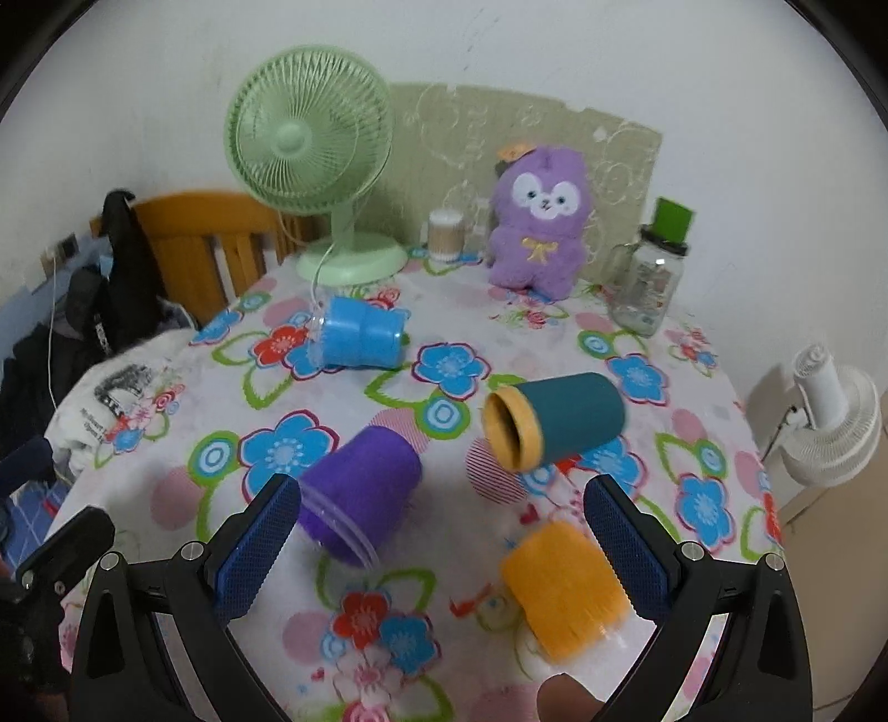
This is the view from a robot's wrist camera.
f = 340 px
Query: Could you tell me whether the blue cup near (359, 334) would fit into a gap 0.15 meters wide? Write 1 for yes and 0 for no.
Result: 1
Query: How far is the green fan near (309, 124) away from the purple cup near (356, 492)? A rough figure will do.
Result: Approx. 35 centimeters
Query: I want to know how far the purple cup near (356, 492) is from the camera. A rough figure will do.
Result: Approx. 17 centimeters
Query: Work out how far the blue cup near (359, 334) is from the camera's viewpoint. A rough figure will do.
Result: Approx. 29 centimeters
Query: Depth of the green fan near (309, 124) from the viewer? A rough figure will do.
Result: Approx. 26 centimeters
